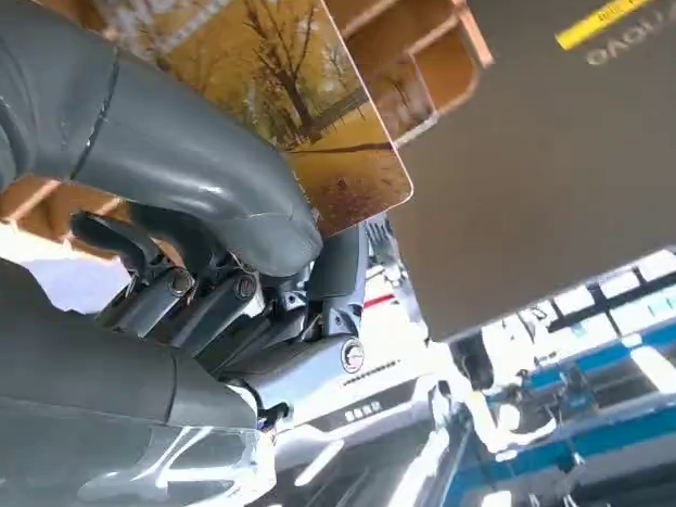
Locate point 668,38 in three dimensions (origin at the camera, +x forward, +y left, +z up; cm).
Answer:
(22.9, -15.8, 10.3)

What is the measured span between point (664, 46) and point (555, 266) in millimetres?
117

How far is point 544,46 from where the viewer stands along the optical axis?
259mm

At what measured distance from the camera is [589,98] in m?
0.242

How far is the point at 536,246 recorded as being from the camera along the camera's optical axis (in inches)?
9.40

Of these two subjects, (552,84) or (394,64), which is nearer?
(394,64)

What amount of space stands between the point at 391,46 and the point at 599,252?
0.137 m

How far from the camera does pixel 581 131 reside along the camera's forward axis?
0.240 meters

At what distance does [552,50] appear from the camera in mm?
256

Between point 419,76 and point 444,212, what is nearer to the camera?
point 419,76

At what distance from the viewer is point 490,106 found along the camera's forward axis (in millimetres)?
267

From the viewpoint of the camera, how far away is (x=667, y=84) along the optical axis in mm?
226

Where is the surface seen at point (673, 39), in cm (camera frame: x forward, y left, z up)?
(22.9, -15.9, 10.2)

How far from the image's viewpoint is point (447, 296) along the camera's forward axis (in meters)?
0.255

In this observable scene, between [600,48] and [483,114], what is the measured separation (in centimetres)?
6.3

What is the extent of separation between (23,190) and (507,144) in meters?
0.238

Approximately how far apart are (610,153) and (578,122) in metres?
0.023

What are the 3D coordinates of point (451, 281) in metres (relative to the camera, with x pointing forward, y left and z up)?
(0.257, -0.061, -0.015)

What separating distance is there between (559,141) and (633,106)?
0.114 ft

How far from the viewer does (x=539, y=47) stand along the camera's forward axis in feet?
0.854
